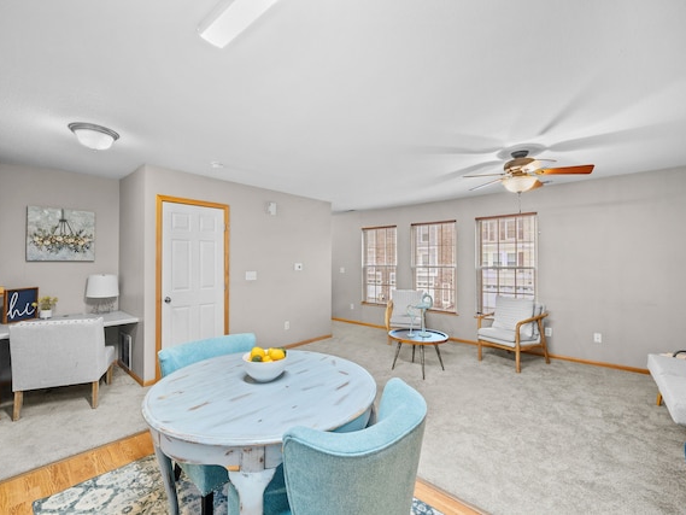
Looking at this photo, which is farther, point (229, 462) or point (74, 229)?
point (74, 229)

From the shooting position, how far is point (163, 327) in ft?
11.6

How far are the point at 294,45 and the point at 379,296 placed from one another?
5591 mm

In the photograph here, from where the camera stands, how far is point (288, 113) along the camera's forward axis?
238cm

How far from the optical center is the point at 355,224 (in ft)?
23.3

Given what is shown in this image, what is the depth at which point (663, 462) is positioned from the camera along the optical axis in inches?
89.7

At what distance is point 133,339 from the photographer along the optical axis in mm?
3641

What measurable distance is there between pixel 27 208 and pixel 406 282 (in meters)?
5.72

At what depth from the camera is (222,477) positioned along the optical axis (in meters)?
1.42

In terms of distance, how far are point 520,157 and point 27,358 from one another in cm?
496

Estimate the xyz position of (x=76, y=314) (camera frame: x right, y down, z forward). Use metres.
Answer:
(-3.22, 0.68, 3.68)

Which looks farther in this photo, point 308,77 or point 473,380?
point 473,380

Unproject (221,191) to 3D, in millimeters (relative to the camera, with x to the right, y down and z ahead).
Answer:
(-1617, -876, 4121)

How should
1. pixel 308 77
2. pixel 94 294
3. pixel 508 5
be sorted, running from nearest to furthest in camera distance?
pixel 508 5 → pixel 308 77 → pixel 94 294

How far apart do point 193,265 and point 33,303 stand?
67.0 inches

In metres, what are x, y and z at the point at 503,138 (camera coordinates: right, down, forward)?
(1.41, -1.06, 2.88)

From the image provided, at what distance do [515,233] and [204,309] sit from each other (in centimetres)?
475

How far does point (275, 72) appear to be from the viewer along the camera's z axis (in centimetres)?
186

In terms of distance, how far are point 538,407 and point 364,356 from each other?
218 cm

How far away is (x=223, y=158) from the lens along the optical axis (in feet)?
10.9

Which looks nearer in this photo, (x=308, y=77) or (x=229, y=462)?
(x=229, y=462)

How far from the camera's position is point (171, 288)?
3.63 metres

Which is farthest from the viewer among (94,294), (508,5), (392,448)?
(94,294)
